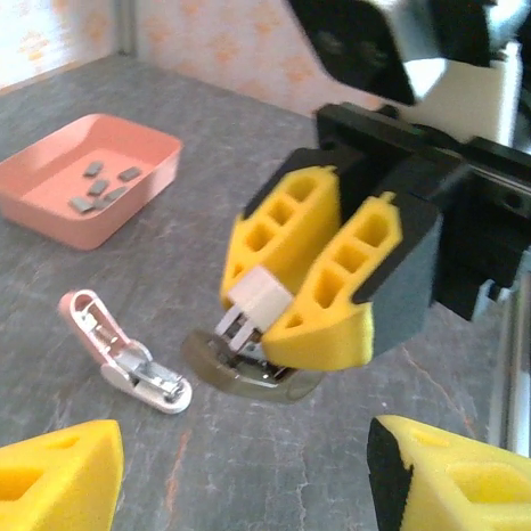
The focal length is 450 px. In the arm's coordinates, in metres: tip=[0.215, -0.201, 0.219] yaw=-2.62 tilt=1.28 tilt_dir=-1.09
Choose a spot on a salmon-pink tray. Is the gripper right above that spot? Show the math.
Salmon-pink tray: at (50, 211)
Where the gripper would land: below the picture
Gap right in the picture ≈ -0.156 m
Gap up in the picture ≈ 0.284 m
Picture right, in the arm's axes = (cos(yaw), sin(yaw)) = (cos(-2.62), sin(-2.62)) = (-0.867, -0.498)
Picture up, in the arm's axes = (-sin(yaw), cos(yaw)) = (0.498, -0.867)
Move = gap right × picture right + gap up × picture up = -0.156 × (-0.867, -0.498) + 0.284 × (0.498, -0.867) = (0.277, -0.169) m
New position = tip + move = (0.215, -0.201) + (0.277, -0.169) = (0.492, -0.370) m
Length of the move = √(0.277² + (-0.169)²) = 0.324 m
Lined up (within 0.02 m)? 0.324 ≥ 0.02, so no
